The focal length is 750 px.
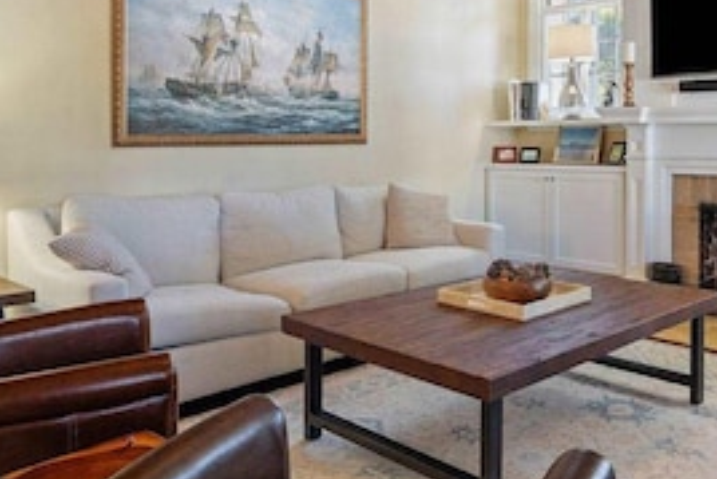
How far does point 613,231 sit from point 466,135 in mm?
1374

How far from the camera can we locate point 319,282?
3.70 m

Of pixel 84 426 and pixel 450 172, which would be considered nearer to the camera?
pixel 84 426

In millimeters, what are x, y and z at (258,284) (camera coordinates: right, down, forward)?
(-440, 195, 3812)

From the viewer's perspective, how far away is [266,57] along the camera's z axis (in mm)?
4463

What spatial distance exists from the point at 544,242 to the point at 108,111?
3.03 m

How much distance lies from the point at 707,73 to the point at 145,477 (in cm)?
412

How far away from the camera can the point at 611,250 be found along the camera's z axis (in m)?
4.99

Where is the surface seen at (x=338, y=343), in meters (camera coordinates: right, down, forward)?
(-0.04, 0.33, 2.62)

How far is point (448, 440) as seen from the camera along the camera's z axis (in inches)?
113

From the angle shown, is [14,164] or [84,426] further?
[14,164]

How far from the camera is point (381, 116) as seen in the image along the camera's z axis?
5089 millimetres

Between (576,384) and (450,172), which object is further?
(450,172)

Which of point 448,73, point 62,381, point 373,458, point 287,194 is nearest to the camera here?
point 62,381

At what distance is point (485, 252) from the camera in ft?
14.9

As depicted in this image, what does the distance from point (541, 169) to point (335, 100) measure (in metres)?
1.63

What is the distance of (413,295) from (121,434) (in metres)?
1.37

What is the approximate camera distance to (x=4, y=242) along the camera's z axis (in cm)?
377

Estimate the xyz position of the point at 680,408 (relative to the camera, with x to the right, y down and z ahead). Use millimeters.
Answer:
(1320, 685, 2972)

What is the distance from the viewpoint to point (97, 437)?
81.0 inches

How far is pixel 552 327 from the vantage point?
2.59 metres

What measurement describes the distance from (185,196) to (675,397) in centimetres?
258

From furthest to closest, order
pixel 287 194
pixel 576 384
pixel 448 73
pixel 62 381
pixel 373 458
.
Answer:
pixel 448 73 > pixel 287 194 > pixel 576 384 > pixel 373 458 > pixel 62 381
